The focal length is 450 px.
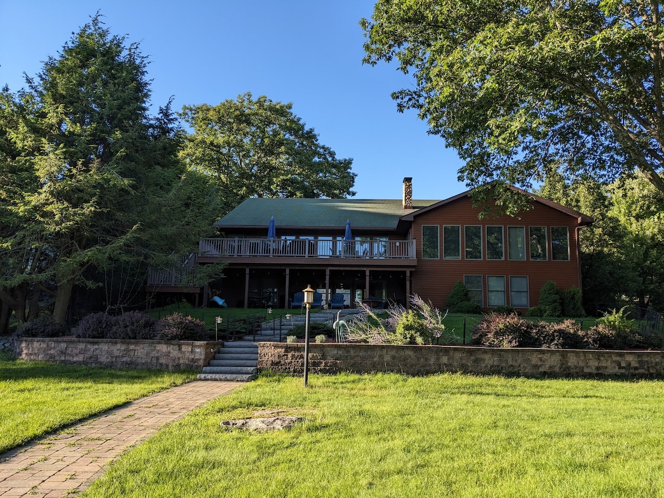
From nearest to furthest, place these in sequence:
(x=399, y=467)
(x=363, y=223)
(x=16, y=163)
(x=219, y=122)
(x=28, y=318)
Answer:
(x=399, y=467)
(x=16, y=163)
(x=28, y=318)
(x=363, y=223)
(x=219, y=122)

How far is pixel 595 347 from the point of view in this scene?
35.7 feet

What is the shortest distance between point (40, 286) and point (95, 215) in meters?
2.66

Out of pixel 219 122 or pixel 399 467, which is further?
pixel 219 122

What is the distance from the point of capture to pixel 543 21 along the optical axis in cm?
1053

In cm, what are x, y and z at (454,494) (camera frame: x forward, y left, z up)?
(381, -104, -209)

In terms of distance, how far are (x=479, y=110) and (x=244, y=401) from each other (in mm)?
10140

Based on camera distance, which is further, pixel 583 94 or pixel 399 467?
pixel 583 94

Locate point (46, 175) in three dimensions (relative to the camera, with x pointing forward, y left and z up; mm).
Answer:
(11609, 7406, 1900)

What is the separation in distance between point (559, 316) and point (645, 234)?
1088 cm

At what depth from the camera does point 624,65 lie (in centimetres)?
1161

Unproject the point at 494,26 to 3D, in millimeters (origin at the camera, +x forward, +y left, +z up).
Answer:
(11461, -4169, 5698)

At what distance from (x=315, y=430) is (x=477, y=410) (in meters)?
2.67

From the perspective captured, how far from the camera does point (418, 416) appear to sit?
6387 mm

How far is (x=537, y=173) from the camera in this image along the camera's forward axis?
14.6 metres

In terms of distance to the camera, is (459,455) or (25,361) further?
(25,361)

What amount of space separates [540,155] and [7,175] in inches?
620

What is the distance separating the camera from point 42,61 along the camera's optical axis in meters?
14.2

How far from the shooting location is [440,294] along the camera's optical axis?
20578mm

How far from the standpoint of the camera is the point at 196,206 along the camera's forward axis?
51.3ft

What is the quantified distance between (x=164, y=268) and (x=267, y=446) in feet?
34.9

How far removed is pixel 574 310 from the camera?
18750 millimetres

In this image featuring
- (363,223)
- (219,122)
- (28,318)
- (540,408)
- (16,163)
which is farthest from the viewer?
(219,122)
